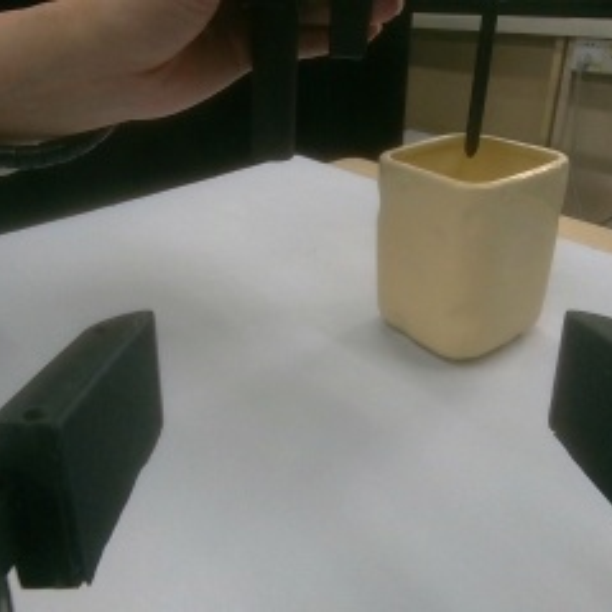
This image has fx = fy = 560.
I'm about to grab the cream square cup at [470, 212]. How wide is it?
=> approximately 0.099 m
